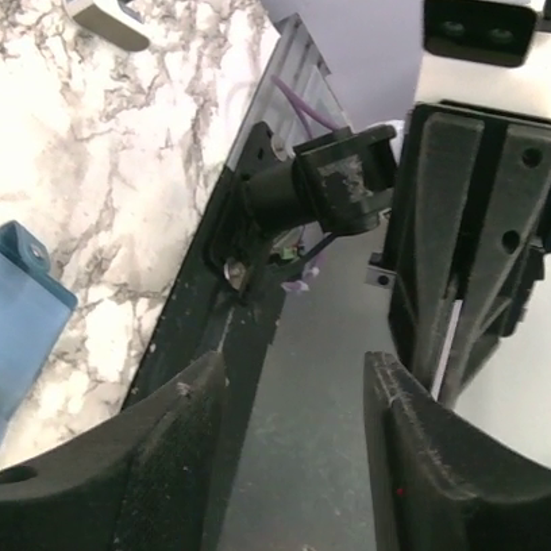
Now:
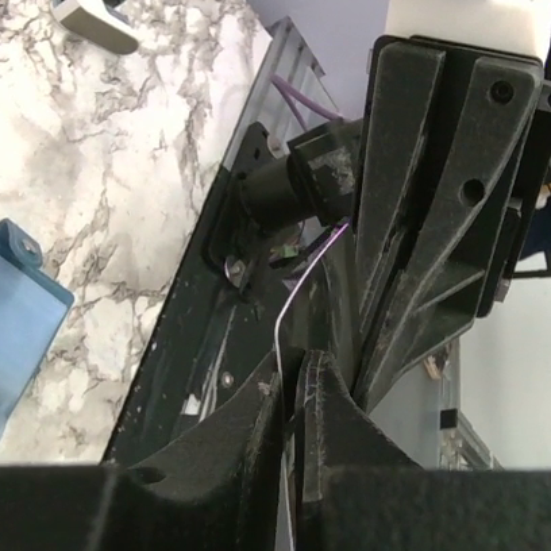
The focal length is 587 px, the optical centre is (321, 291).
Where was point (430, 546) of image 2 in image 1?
on the gripper
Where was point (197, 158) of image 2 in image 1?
[202, 158]
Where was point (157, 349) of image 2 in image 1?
[155, 350]
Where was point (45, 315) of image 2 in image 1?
[49, 317]
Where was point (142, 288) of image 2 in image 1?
[143, 289]
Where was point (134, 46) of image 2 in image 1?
[144, 44]
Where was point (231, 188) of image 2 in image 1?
[234, 189]
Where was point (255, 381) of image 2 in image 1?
on the gripper
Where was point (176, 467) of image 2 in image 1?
on the gripper
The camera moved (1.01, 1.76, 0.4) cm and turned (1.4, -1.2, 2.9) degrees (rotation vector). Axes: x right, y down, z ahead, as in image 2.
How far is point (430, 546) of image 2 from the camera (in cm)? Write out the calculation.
In image 1: it moves with the camera, so can't triangulate
Estimated depth ≈ 3.1 cm
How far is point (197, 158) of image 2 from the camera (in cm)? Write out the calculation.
In image 1: (202, 158)
Lens distortion: small
Without the rotation = (202, 158) rotated by (-1.4, 1.2, -2.9) degrees = (209, 179)
Disparity in y = 179 - 158 = 21 px
Pixels from centre = 179 - 291 = -112 px
Depth = (focal length · move down - pixels from centre · move ahead) / disparity = (587 · 1.76 - (-112) · 0.4) / 21 = (1033.12 - (-44.8)) / 21 = 1077.92 / 21 = 51.3 cm
